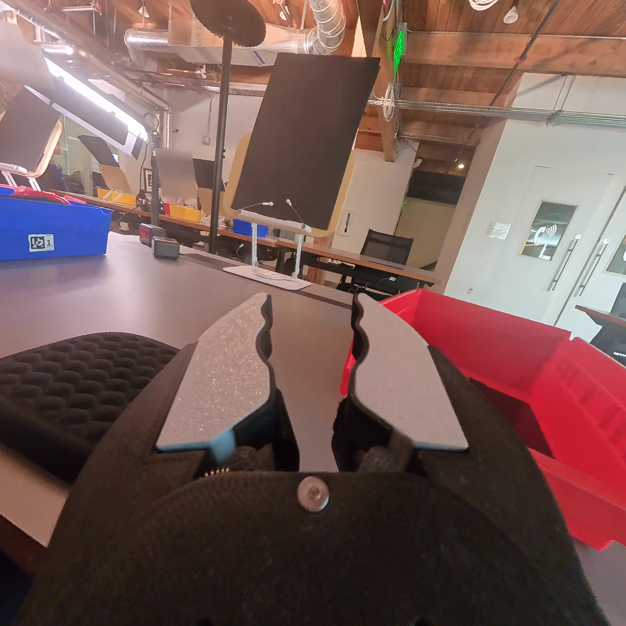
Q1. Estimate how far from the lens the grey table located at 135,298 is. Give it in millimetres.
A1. 415 millimetres

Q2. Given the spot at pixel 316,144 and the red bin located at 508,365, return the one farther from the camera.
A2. the spot at pixel 316,144

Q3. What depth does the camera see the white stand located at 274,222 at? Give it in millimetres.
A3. 684 millimetres

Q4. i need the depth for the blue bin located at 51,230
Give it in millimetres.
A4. 484 millimetres

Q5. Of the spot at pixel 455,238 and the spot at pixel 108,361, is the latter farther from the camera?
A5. no

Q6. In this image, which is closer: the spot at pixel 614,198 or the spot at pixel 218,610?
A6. the spot at pixel 218,610

